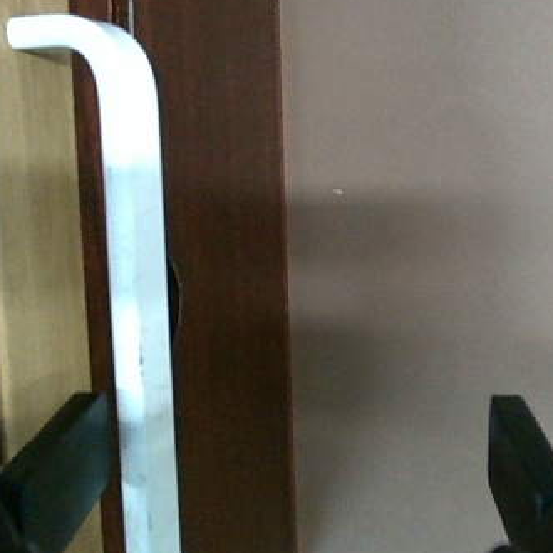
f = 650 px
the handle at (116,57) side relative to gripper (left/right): left
